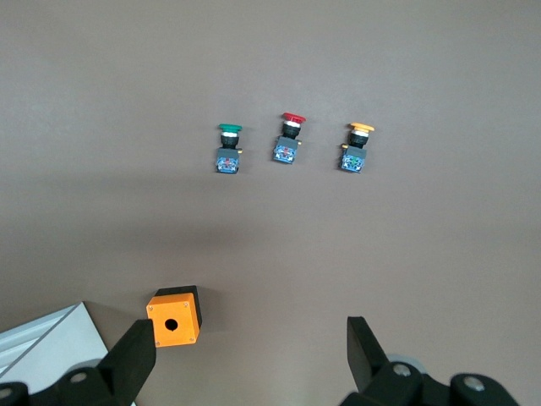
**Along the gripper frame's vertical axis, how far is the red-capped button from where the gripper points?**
0.154 m up

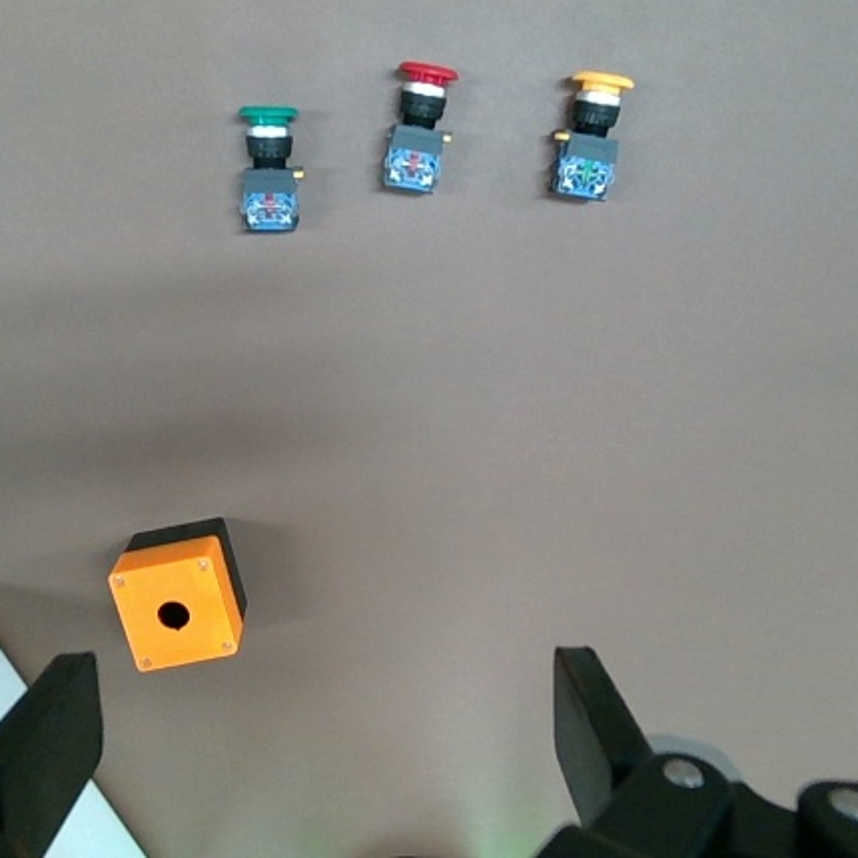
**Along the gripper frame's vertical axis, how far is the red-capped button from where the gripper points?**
0.212 m up

